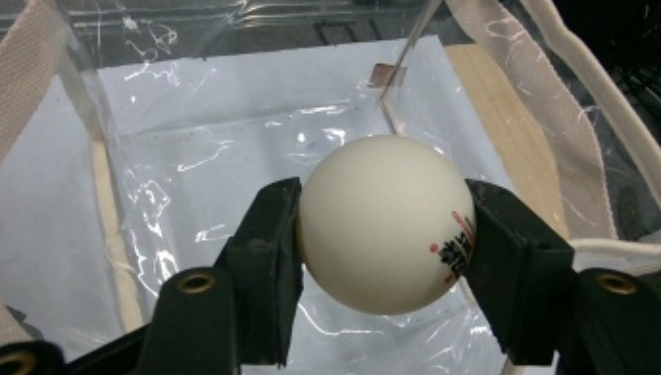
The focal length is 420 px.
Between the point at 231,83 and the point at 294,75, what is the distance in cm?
5.7

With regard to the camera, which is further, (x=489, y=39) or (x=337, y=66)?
(x=337, y=66)

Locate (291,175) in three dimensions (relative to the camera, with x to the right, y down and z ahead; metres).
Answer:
(-0.031, -0.009, 0.340)

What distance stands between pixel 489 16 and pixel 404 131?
17.0 cm

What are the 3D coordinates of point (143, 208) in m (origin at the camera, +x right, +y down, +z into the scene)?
(-0.133, 0.015, 0.303)

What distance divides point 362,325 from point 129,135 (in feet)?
0.740

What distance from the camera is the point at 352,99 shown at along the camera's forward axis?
38.3cm

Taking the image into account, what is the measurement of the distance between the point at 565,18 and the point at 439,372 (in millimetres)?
1441

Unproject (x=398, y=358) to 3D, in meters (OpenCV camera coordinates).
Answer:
(0.049, 0.123, 0.298)

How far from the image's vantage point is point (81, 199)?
0.972 ft

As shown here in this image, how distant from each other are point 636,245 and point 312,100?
0.929 ft

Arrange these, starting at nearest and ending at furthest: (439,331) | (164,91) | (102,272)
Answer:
(102,272) < (439,331) < (164,91)

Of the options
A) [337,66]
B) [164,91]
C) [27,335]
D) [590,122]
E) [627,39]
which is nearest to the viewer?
[27,335]

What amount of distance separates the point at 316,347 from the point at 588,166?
20.3cm

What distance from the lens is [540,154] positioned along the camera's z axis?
0.419 m

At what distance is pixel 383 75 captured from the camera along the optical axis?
349mm

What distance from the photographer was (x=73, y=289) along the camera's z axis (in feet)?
0.893

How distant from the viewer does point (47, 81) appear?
0.573 feet

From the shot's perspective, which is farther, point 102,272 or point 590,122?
point 102,272

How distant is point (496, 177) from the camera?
386 mm

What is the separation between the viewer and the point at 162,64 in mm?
351

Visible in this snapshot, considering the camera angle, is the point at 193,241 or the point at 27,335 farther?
the point at 193,241

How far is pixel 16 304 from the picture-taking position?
26.3 centimetres
